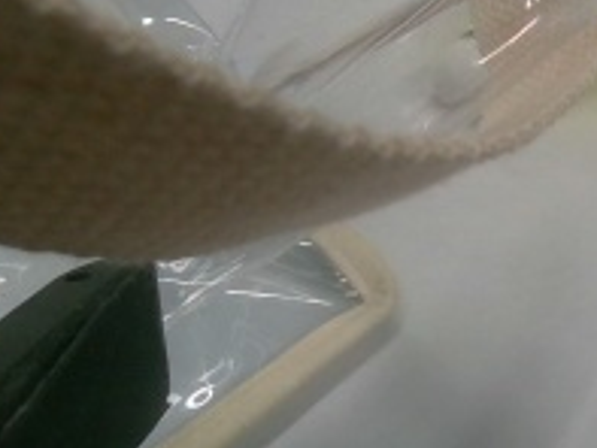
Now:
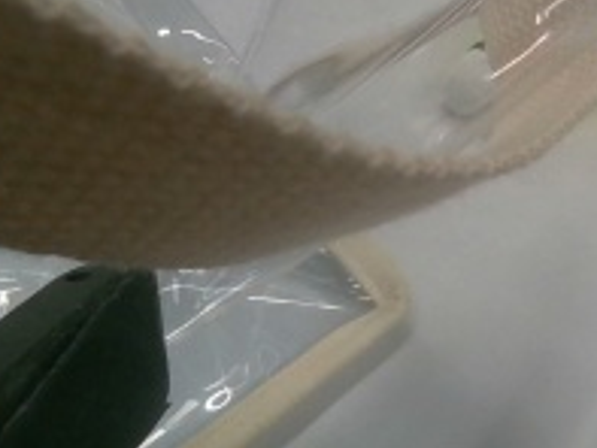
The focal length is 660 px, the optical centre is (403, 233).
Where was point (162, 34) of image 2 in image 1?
[146, 22]
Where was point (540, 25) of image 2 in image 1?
[531, 9]
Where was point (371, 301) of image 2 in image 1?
[358, 295]
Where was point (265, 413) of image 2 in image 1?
[247, 410]
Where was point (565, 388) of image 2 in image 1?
[555, 384]
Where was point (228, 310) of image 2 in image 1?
[208, 304]
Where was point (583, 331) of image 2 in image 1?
[574, 325]
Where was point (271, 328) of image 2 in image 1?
[254, 323]
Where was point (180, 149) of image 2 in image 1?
on the gripper
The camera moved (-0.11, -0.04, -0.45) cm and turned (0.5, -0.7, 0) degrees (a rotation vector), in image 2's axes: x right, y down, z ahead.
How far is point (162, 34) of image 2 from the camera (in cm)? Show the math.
Match in image 1: (146, 22)
Lens distortion: small
Without the rotation = (146, 22) rotated by (-0.5, 0.7, 0) degrees = (156, 29)
Disparity in x = 156 − 162 = -6 px, too small to triangulate
Depth by eye ≈ 26.2 cm
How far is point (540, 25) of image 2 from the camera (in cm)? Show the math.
Match in image 1: (531, 9)
Lens distortion: small
Without the rotation = (531, 9) rotated by (-0.5, 0.7, 0) degrees = (539, 15)
Disparity in y = 15 − 25 = -10 px
Pixels from centre = 15 − 233 = -218 px
Depth = (focal length × move down − pixels from centre × move ahead) ÷ disparity = (660 × (-0.04) − (-218) × (-0.45)) ÷ (-10) = (-26.4 − 98.1) ÷ (-10) = -124.5 ÷ (-10) = 12.4 cm
